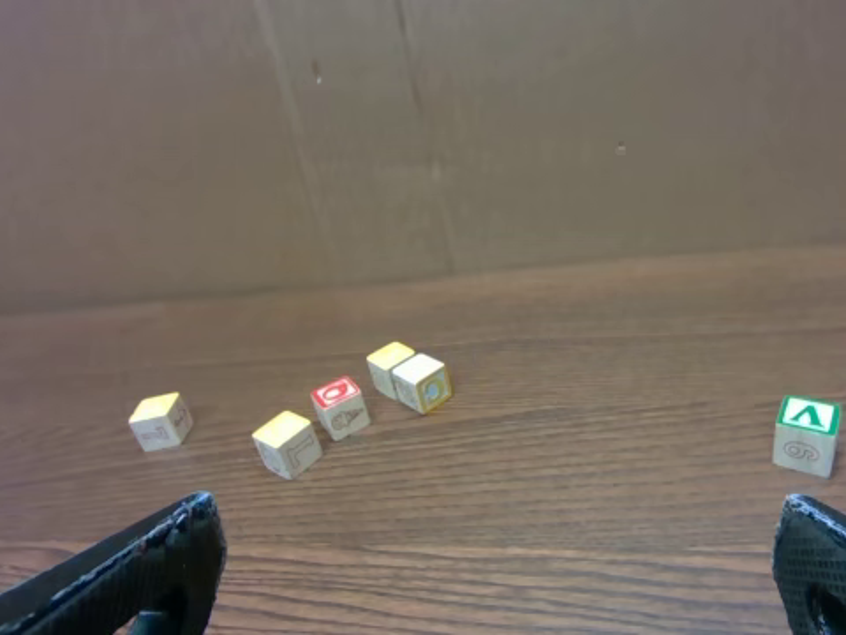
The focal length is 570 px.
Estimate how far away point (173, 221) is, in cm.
68.7
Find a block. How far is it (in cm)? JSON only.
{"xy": [808, 424], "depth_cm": 30.9}
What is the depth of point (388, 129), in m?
0.592
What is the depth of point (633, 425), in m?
0.377
